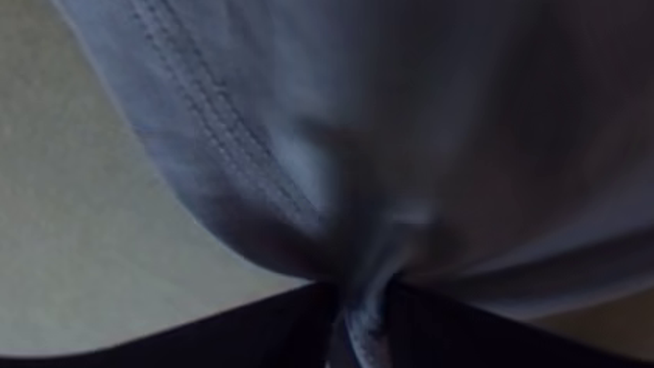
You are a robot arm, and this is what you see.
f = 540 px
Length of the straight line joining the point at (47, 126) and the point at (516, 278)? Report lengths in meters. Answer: 0.112 m
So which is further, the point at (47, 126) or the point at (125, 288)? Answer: the point at (125, 288)
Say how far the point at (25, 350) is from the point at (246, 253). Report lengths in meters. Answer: 0.118 m
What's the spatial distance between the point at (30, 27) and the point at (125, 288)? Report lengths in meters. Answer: 0.072 m
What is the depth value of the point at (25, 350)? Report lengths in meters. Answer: 0.171 m
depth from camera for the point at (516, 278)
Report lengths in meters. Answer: 0.111 m
